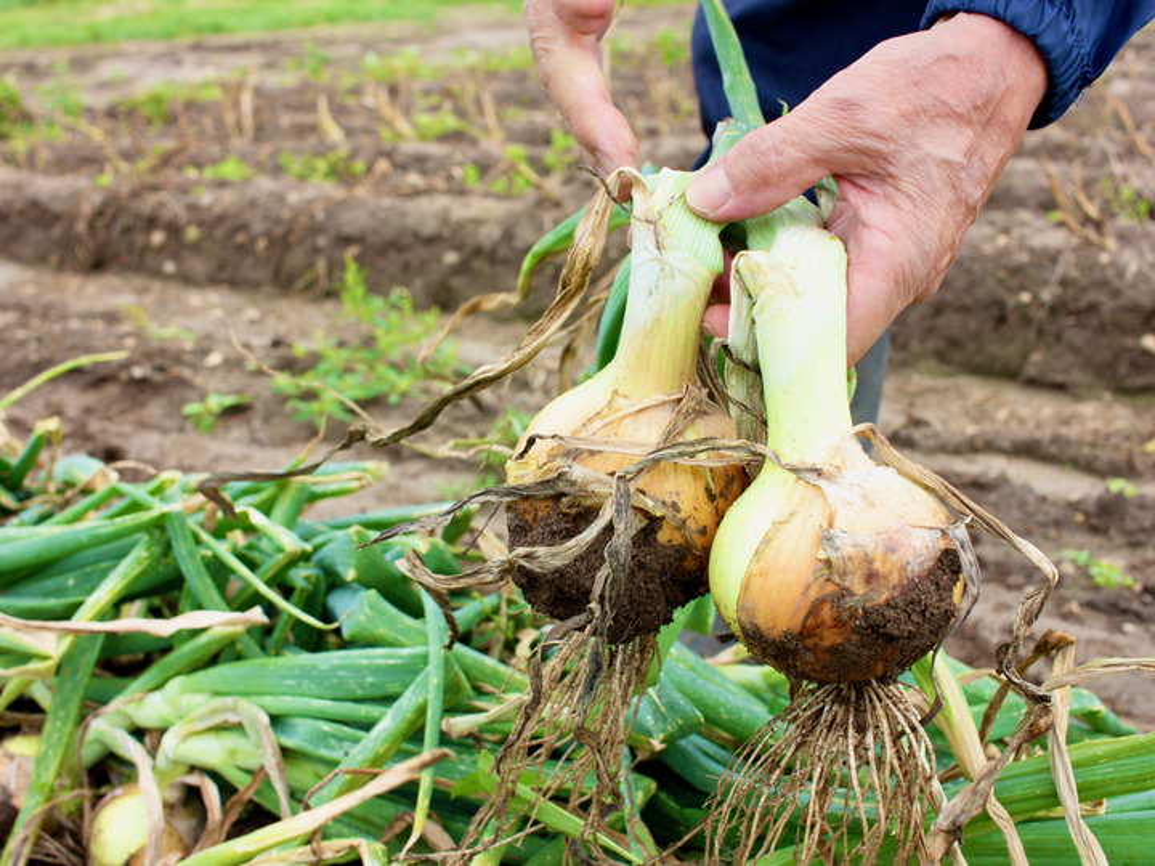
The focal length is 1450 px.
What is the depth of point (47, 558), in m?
0.678
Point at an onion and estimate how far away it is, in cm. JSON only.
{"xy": [642, 424], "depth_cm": 50.2}
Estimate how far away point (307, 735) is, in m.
0.625
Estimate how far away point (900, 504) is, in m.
0.461
